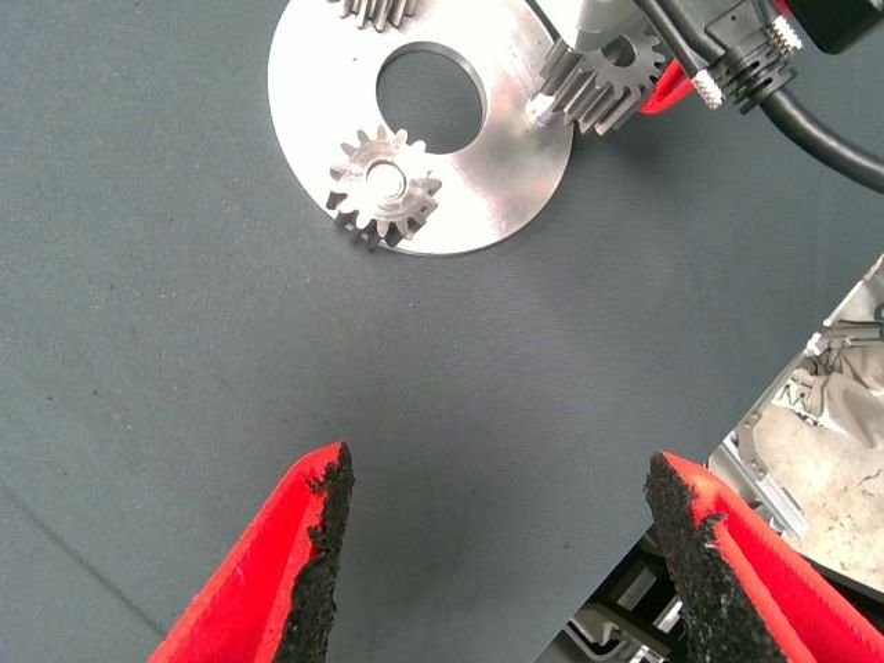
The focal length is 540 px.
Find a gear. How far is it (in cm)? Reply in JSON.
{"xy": [384, 189], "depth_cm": 20.4}
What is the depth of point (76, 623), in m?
0.192
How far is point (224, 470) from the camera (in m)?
0.209
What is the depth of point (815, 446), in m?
1.366
